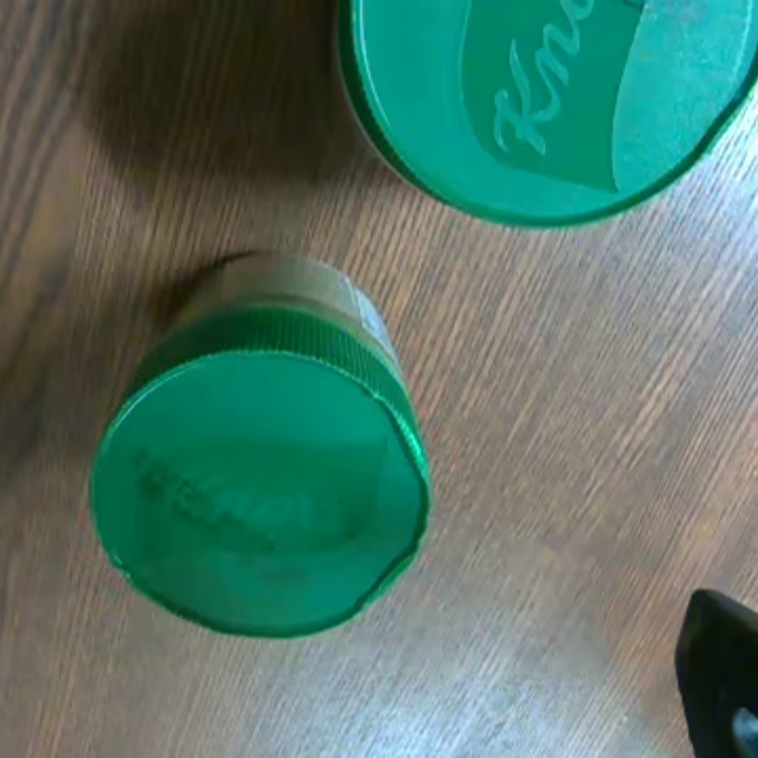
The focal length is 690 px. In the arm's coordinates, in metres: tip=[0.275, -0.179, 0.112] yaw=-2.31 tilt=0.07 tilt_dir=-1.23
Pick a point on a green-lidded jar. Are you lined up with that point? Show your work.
Green-lidded jar: at (260, 487)
Where the gripper would land: (324, 485)
Gap right in the image ≈ -0.012 m
Gap up in the image ≈ 0.000 m
Image right, in the arm's axes = (cos(yaw), sin(yaw)) = (cos(-2.31), sin(-2.31)) = (-0.674, -0.739)
Image up, in the arm's axes = (-sin(yaw), cos(yaw)) = (0.739, -0.674)
Move = gap right × image right + gap up × image up = -0.012 × (-0.674, -0.739) + 0.000 × (0.739, -0.674) = (0.008, 0.009) m
Target = tip + move = (0.275, -0.179) + (0.008, 0.009) = (0.283, -0.170) m
Length of the move = √(0.008² + 0.009²) = 0.012 m
Lined up (within 0.02 m)? 0.012 < 0.02, so yes
